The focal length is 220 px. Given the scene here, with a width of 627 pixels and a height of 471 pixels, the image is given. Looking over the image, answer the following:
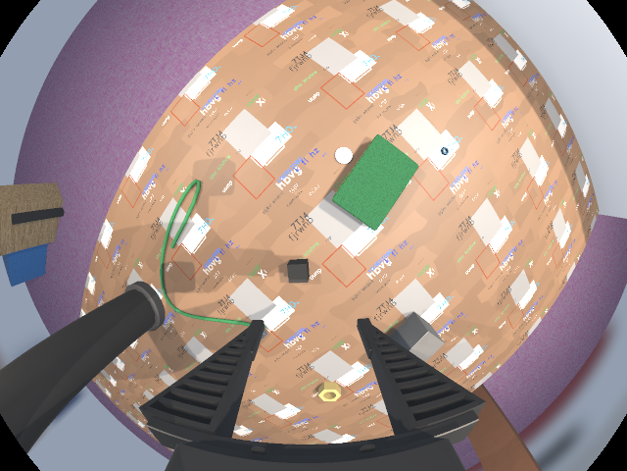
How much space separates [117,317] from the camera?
212 mm

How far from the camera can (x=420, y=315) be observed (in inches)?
11.15

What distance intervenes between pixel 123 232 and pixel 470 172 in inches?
21.70

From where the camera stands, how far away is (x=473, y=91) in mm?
225

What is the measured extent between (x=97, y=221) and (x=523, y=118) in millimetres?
2169

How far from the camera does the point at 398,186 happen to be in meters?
0.23

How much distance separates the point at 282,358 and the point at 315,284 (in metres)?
0.14

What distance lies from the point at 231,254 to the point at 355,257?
161 millimetres

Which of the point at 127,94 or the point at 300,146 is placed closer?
the point at 300,146

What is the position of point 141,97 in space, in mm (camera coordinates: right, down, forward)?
(-1128, -903, 965)

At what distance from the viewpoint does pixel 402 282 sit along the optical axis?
0.28 meters

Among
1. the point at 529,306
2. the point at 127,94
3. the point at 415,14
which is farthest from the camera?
the point at 127,94

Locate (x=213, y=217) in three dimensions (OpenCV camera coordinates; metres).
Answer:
(-0.133, -0.024, 0.277)

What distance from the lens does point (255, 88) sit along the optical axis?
246mm

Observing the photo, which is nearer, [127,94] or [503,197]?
[503,197]

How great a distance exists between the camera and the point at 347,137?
25.2cm

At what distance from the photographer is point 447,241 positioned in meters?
0.27
